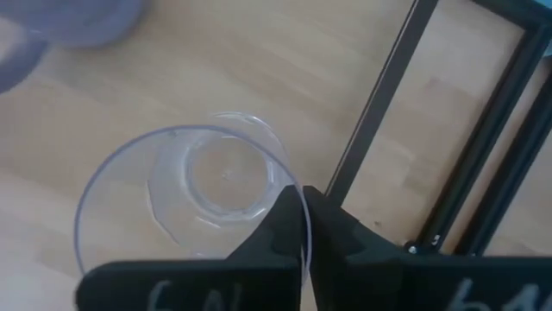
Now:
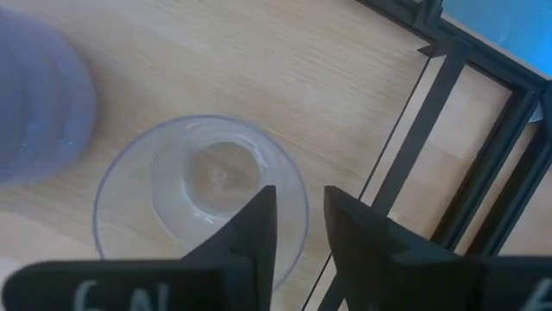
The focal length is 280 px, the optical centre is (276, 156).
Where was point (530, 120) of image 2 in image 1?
[544, 55]
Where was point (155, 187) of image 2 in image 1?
[183, 124]
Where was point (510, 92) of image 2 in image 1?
[522, 30]
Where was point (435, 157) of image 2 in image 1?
[448, 97]
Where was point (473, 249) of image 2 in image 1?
[491, 186]
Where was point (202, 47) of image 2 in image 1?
out of view
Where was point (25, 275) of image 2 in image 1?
on the gripper
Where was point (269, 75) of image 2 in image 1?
[288, 20]
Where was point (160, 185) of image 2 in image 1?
[187, 121]
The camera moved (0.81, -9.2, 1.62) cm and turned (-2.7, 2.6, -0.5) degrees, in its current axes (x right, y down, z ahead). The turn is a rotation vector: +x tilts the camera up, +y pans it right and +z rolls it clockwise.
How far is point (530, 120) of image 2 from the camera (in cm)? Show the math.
Same point in image 1: (544, 55)
Lens distortion: small
With the camera's turn undone = (544, 55) rotated by (2.7, -2.6, 0.5) degrees = (526, 47)
Shift in y = 47 - 120 = -73 px
Pixels from centre = 47 - 156 = -109 px
Depth = (focal length × move down - pixels from centre × move ahead) / shift = (280 × (-9.2) - (-109) × 1.62) / (-73) = (-2576 - (-176.58)) / (-73) = -2399.42 / (-73) = 32.9 cm
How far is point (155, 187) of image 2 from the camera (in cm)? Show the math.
Same point in image 1: (183, 124)
Lens distortion: small
With the camera's turn undone = (183, 124) rotated by (2.7, -2.6, 0.5) degrees = (168, 109)
Shift in y = 109 - 187 = -78 px
Pixels from centre = 109 - 156 = -47 px
Depth = (focal length × move down - pixels from centre × move ahead) / shift = (280 × (-9.2) - (-47) × 1.62) / (-78) = (-2576 - (-76.14)) / (-78) = -2499.86 / (-78) = 32.0 cm
